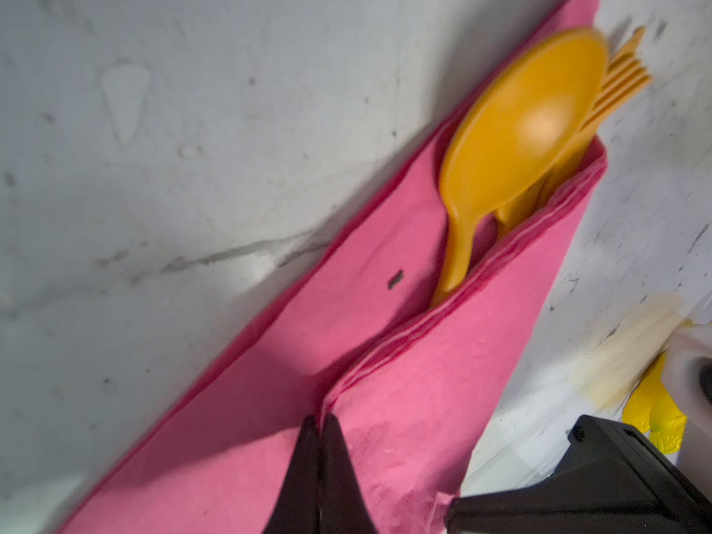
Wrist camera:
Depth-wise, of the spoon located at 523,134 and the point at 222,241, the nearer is the point at 222,241.
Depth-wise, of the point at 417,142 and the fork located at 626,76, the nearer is the point at 417,142.
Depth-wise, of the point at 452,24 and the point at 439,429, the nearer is the point at 452,24.
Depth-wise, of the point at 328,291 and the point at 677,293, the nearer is the point at 328,291.
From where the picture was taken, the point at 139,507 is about 0.08 m away.
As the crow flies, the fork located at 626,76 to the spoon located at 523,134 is 0.05 m.
